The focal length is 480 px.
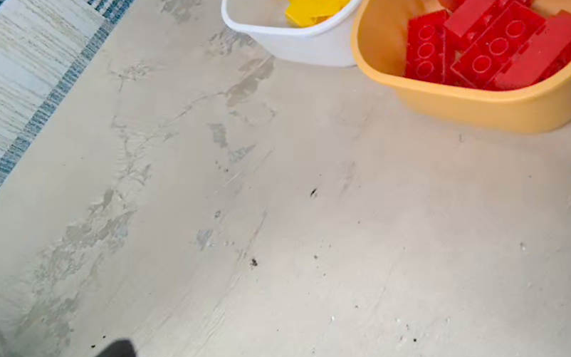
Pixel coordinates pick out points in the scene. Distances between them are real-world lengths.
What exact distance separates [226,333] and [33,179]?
379mm

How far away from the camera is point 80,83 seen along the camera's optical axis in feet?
2.25

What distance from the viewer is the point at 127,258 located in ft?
1.56

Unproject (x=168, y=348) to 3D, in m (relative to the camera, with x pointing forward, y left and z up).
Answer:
(0.403, 0.082, -0.114)

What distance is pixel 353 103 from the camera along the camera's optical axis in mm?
389

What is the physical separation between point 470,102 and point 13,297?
0.49 meters

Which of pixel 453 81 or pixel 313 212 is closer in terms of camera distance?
pixel 453 81

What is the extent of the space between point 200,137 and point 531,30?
0.32 metres

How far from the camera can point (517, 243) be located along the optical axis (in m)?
0.27

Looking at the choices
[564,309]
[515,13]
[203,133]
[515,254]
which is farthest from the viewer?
[203,133]

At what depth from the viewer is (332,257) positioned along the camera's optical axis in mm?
345

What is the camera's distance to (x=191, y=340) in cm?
39.3

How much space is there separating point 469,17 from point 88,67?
21.50 inches

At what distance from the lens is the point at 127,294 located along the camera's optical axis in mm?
456

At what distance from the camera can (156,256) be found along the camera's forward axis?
454 millimetres

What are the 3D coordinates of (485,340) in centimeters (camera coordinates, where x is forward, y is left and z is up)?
(26.3, -11.2, -8.3)

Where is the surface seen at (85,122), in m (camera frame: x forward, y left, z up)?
(0.631, 0.232, 0.069)

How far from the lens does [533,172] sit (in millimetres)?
277

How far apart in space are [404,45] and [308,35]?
74 mm

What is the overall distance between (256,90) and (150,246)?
6.24 inches

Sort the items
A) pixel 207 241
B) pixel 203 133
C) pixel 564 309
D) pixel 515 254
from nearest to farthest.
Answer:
pixel 564 309
pixel 515 254
pixel 207 241
pixel 203 133

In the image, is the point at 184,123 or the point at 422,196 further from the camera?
the point at 184,123
